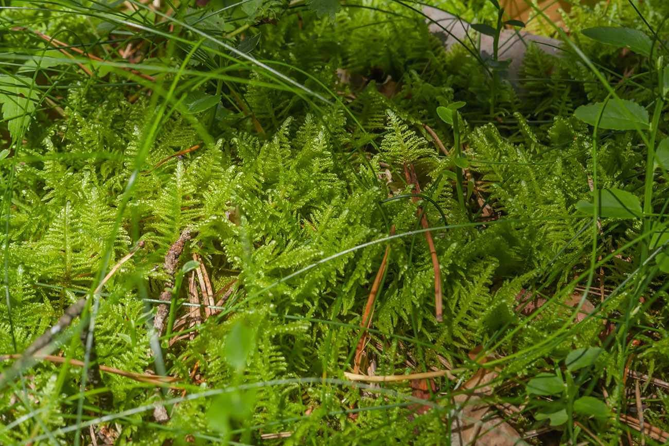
longest extent of the small green leaf seen at [615, 115]: 19 mm
straight-line distance the fallen twig seen at [430, 244] to the small green leaf seen at [615, 115]: 57 mm
depth to the fallen twig seen at [430, 244]: 153 mm
camera range to the small green leaf seen at [615, 115]: 144 mm
